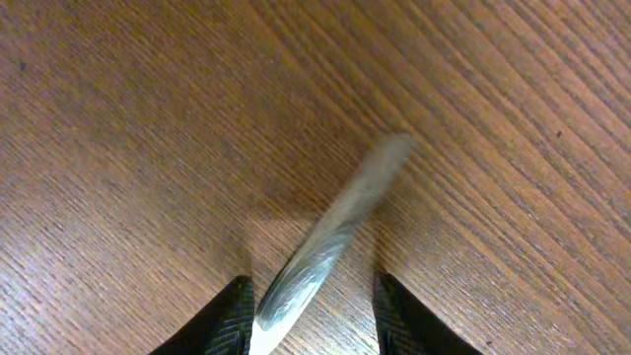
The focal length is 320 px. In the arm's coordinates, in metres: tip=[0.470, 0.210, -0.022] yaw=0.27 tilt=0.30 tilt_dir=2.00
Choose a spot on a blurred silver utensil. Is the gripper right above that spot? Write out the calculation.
Blurred silver utensil: pixel (345, 211)
Spot straight below the gripper: (313, 291)
Offset right in the image ≈ 0.008 m
Offset up in the image ≈ 0.028 m
Image right, in the arm's axes = (cos(yaw), sin(yaw)) = (cos(0.27), sin(0.27)) = (0.964, 0.267)
Image up, in the arm's axes = (-sin(yaw), cos(yaw)) = (-0.267, 0.964)
Move = offset right * image right + offset up * image up = 0.008 * (0.964, 0.267) + 0.028 * (-0.267, 0.964) = (0.000, 0.029) m
New position = tip + move = (0.470, 0.210) + (0.000, 0.029) = (0.470, 0.239) m
Length of the move = sqrt(0.000^2 + 0.029^2) = 0.029 m
Lined up (within 0.02 m)? 0.029 >= 0.02, so no
